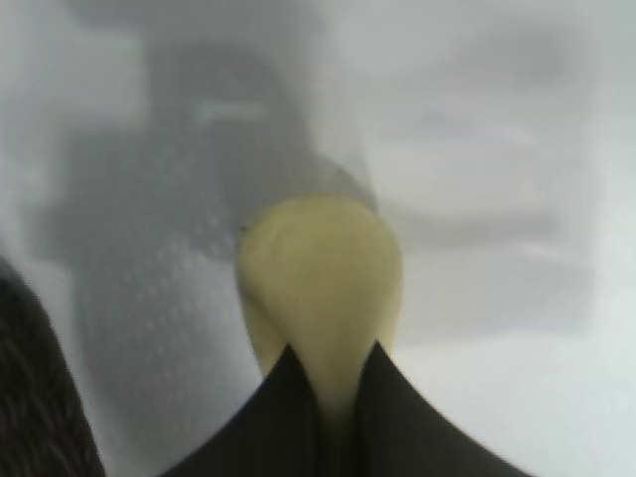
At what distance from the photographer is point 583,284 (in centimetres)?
15.1

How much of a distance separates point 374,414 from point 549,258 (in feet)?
0.315

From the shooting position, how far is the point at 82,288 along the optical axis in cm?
18.8

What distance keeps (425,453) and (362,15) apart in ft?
0.396

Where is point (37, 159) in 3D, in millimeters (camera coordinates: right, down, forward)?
(-97, -23, 176)

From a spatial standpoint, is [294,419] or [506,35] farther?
[506,35]

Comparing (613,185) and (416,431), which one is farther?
(613,185)

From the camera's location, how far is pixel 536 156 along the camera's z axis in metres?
0.146

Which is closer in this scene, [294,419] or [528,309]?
[294,419]

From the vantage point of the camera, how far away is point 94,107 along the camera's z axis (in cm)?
16.7

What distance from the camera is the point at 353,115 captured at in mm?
154

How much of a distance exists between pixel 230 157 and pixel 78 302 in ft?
0.274

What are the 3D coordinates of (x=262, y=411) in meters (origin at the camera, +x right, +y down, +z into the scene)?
(-0.009, 0.029, 0.080)

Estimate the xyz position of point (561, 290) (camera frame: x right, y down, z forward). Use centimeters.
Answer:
(7.2, 1.9, 15.3)

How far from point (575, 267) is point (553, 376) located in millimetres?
36

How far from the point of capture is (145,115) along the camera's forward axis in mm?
165

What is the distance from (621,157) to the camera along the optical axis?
0.461 feet

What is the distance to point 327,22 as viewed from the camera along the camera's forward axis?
150 millimetres

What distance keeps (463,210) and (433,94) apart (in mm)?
35

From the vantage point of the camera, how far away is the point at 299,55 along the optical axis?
0.154 meters

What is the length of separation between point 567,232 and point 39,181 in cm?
17.3
